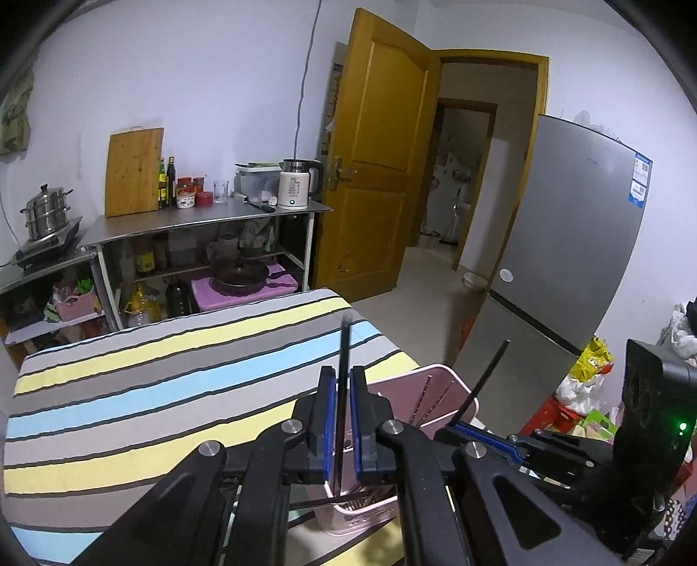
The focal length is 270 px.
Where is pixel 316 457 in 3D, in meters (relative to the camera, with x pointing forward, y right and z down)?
(0.071, -0.008, 0.046)

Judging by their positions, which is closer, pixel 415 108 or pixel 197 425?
pixel 197 425

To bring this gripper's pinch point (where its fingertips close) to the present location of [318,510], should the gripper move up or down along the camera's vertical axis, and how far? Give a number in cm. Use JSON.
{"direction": "down", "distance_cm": 17.3}

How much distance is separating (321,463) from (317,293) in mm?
553

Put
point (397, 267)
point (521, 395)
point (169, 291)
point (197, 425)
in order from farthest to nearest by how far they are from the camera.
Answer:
point (397, 267)
point (169, 291)
point (521, 395)
point (197, 425)

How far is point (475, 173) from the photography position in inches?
125.50

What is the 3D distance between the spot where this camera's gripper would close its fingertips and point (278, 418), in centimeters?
23.8

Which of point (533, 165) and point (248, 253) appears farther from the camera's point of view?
point (248, 253)

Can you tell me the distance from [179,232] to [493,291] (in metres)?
1.51

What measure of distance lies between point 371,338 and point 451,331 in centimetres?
154.0

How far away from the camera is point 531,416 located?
887mm

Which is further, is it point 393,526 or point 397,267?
point 397,267

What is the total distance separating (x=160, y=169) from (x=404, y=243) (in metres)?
1.75

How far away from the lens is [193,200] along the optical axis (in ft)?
3.67

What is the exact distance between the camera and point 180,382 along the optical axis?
0.33 metres

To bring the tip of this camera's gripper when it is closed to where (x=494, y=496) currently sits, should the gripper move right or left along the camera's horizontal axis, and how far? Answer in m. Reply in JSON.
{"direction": "right", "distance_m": 0.036}

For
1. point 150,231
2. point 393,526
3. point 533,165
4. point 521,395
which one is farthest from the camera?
point 521,395

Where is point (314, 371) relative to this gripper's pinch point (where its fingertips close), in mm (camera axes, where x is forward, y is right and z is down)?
(275, -47, 70)

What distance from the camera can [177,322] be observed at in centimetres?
43.6

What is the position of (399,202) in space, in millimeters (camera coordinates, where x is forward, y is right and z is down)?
(1747, 381, -709)

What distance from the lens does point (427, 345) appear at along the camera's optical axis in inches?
65.28

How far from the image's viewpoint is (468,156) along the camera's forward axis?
9.877ft

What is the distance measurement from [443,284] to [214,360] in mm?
2451

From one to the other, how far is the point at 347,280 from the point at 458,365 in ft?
3.05

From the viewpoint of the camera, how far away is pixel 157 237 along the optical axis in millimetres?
1097

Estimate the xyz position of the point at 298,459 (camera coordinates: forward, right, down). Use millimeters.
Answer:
(70, -14, 47)

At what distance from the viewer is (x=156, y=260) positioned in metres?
1.14
